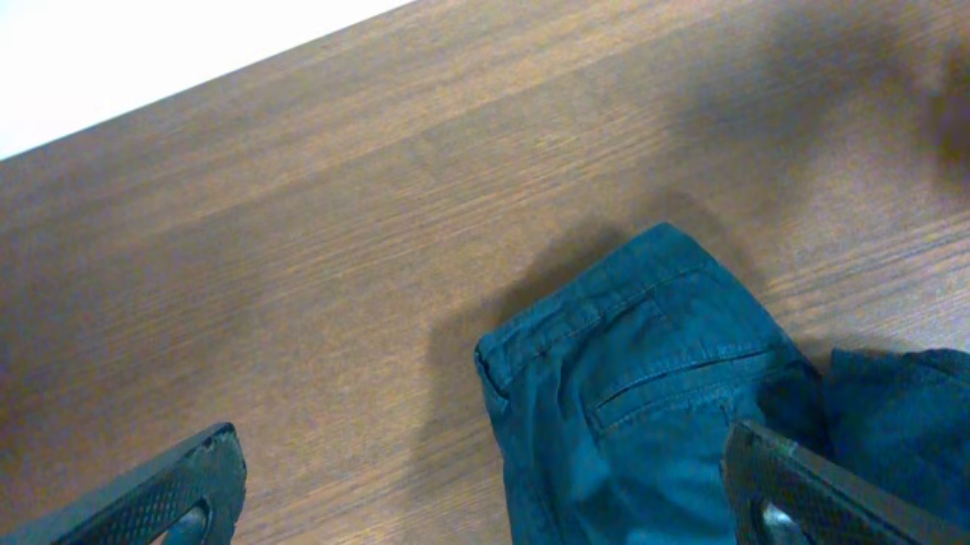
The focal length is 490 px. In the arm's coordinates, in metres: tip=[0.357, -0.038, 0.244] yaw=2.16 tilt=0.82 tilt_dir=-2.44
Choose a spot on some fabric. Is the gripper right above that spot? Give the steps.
Fabric: pixel (647, 356)
Spot straight below the gripper: (528, 455)
Offset right in the picture ≈ 0.073 m
Offset up in the picture ≈ 0.057 m
Picture right, in the arm's axes = (cos(yaw), sin(yaw)) = (cos(2.16), sin(2.16)) = (-0.556, 0.831)
Picture up, in the arm's axes = (-sin(yaw), cos(yaw)) = (-0.831, -0.556)
Move = offset right * picture right + offset up * picture up = 0.073 * (-0.556, 0.831) + 0.057 * (-0.831, -0.556) = (-0.088, 0.029) m
New position = tip + move = (0.357, -0.038) + (-0.088, 0.029) = (0.269, -0.009) m
Length of the move = sqrt((-0.088)^2 + 0.029^2) = 0.093 m
Lined up (within 0.02 m)? 0.093 >= 0.02, so no
